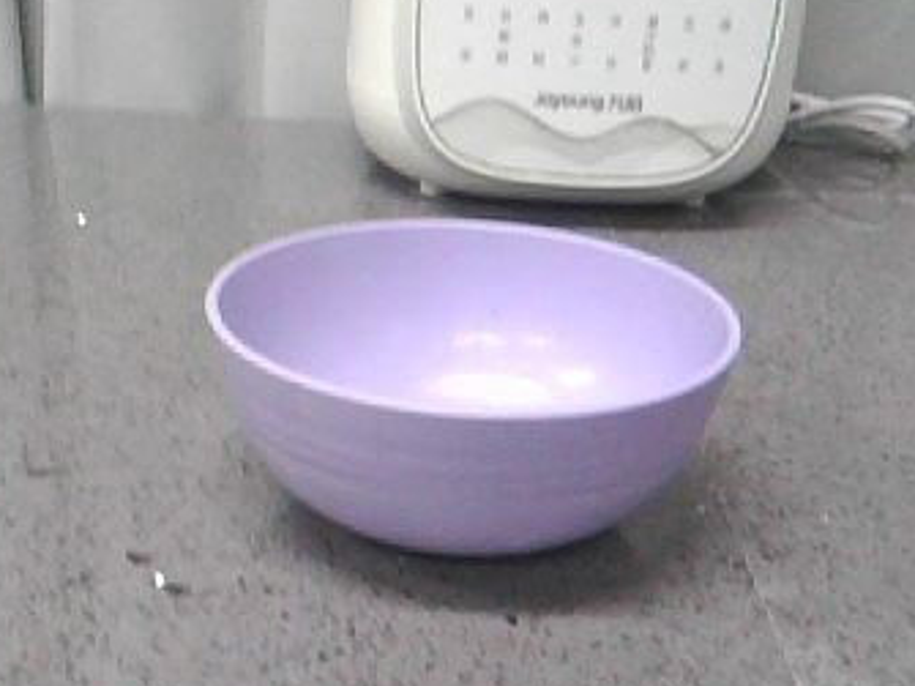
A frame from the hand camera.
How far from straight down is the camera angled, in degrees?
68
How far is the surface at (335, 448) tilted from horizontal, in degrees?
74
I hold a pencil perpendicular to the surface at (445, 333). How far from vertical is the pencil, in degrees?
48
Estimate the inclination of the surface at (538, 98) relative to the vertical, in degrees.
1
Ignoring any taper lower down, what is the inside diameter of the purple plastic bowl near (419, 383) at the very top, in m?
0.131
